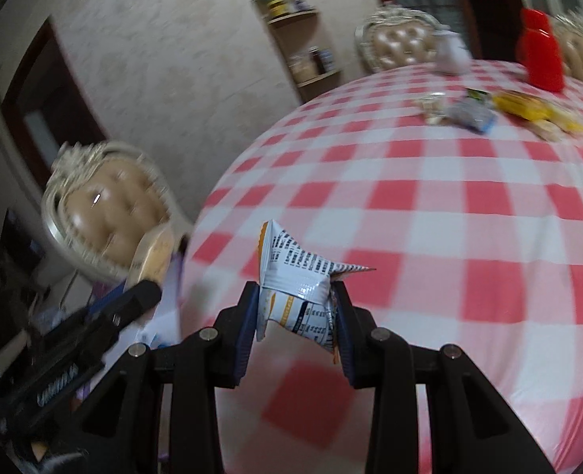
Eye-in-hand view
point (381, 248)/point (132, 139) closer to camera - Point (381, 248).
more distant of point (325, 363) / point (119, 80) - Point (119, 80).
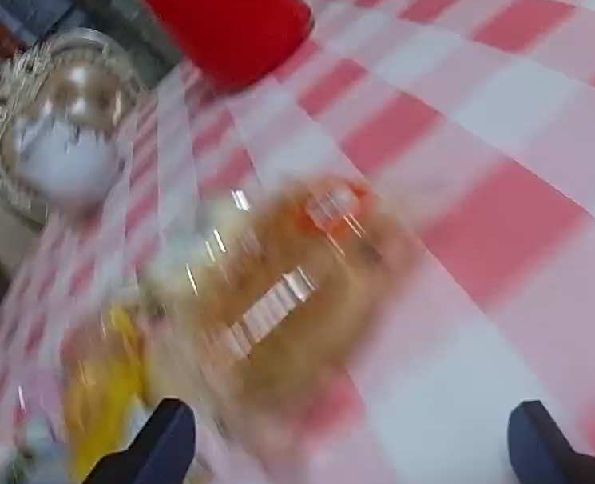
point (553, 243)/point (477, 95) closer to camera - Point (553, 243).
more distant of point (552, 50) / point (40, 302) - Point (40, 302).
